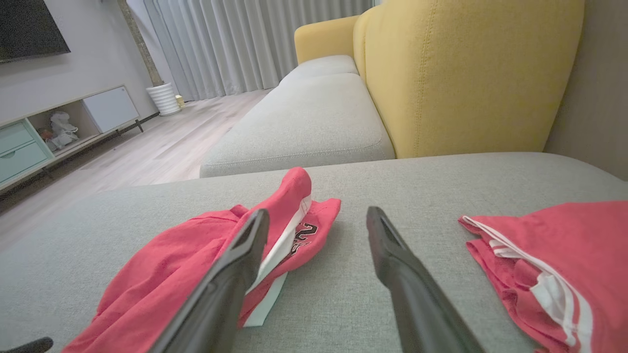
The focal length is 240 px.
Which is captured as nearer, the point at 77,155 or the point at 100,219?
the point at 100,219

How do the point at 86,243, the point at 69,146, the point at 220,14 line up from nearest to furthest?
1. the point at 86,243
2. the point at 69,146
3. the point at 220,14

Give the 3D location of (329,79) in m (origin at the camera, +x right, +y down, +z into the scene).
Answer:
(0.084, -0.638, 1.314)

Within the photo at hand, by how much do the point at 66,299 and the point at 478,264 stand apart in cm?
47.2

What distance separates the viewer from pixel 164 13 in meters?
3.227

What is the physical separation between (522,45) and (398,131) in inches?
11.05

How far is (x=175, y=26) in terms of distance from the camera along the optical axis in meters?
3.311

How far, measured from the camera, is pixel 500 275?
21.3 cm

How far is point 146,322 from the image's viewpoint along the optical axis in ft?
0.567

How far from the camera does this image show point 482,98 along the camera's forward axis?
0.464 m

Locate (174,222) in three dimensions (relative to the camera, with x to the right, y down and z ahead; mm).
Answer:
(-216, 40, 371)

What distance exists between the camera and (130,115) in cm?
244.9

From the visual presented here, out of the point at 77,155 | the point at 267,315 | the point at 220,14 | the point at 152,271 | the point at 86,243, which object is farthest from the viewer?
the point at 220,14

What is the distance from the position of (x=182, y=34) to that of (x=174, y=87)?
0.780 m

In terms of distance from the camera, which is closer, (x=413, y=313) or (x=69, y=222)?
(x=413, y=313)

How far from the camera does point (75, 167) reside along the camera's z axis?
6.608 feet

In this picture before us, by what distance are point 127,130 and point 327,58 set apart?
8.051 feet

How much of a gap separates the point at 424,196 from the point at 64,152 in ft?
8.822

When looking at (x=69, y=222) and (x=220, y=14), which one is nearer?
(x=69, y=222)

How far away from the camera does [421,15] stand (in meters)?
0.445

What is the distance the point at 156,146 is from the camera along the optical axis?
6.806 ft

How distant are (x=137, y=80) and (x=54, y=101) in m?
1.101

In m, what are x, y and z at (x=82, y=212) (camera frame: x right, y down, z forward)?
(-0.477, 0.033, 0.480)
